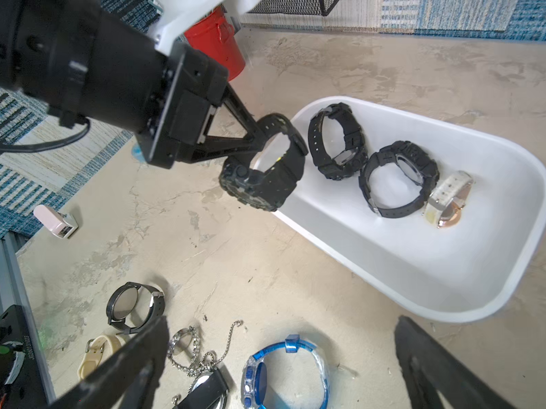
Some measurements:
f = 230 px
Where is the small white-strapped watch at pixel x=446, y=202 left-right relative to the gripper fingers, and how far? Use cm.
Measured sideways from the fingers, the position of the small white-strapped watch at pixel x=446, y=202 is 14.6 cm right.
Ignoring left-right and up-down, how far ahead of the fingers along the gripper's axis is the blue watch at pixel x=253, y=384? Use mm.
The gripper's remaining advance to be level with the blue watch at pixel x=253, y=384 is 50 mm.
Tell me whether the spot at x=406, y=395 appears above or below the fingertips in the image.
In the image, the spot at x=406, y=395 is below the fingertips.
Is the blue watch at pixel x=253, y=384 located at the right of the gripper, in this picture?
no
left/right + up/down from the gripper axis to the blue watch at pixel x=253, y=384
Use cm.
To center the blue watch at pixel x=253, y=384 on the tool axis, the gripper moves 2.6 cm left and 13.2 cm down.
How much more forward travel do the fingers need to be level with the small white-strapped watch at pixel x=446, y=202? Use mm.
Along the tool axis, the small white-strapped watch at pixel x=446, y=202 sits beyond the tool tip by 123 mm.
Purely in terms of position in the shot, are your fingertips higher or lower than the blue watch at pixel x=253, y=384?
The fingertips are higher in the shot.
